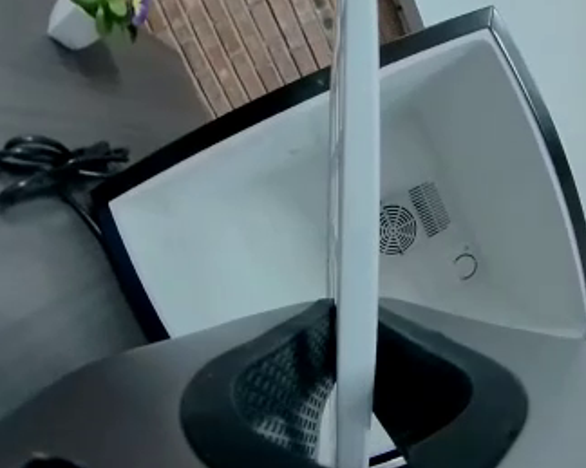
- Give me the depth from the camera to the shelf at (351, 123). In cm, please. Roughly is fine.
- 8 centimetres
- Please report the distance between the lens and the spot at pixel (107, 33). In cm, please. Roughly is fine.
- 26 centimetres
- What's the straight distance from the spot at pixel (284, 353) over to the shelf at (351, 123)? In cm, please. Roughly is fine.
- 8 centimetres
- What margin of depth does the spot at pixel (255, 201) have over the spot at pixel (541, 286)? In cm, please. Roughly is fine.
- 17 centimetres
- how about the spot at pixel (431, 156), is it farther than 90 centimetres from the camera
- no
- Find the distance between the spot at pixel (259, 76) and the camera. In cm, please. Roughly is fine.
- 71 centimetres
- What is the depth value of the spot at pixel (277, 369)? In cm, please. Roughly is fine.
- 9 centimetres
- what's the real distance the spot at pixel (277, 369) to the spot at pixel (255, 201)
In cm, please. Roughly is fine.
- 37 centimetres
